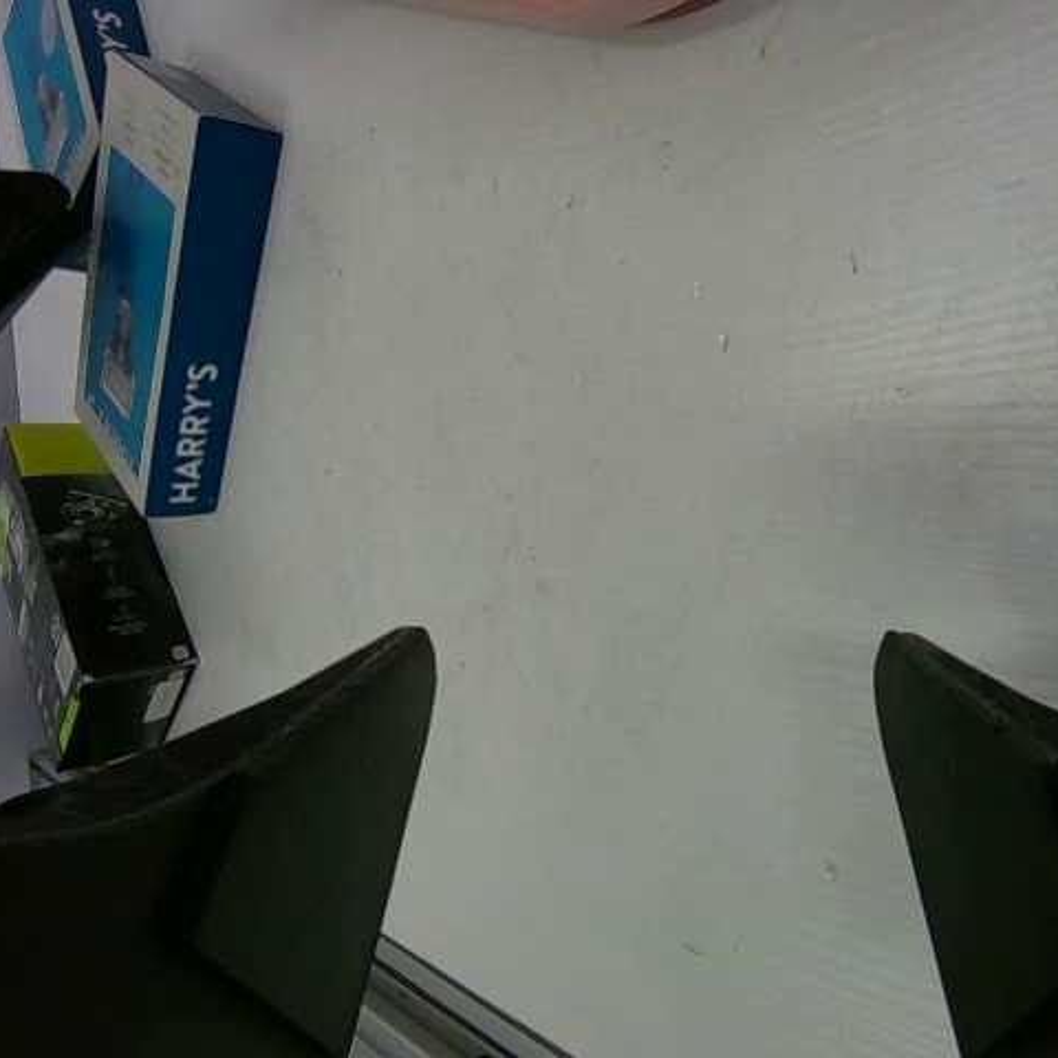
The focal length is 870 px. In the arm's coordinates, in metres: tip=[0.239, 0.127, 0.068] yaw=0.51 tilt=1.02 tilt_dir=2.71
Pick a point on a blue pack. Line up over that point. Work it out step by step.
Blue pack: at (186, 181)
Where the gripper would land: (845, 586)
Error right in the image ≈ -0.286 m
Error up in the image ≈ 0.135 m
Image right, in the arm's axes = (cos(yaw), sin(yaw)) = (cos(0.51), sin(0.51)) = (0.873, 0.488)
Image up, in the arm's axes = (-sin(yaw), cos(yaw)) = (-0.488, 0.873)
Move = error right * image right + error up * image up = -0.286 * (0.873, 0.488) + 0.135 * (-0.488, 0.873) = (-0.316, -0.022) m
Target = tip + move = (0.239, 0.127) + (-0.316, -0.022) = (-0.077, 0.105) m
Length of the move = sqrt((-0.316)^2 + (-0.022)^2) = 0.317 m
Lined up before the move (within 0.02 m)? 0.317 >= 0.02, so no
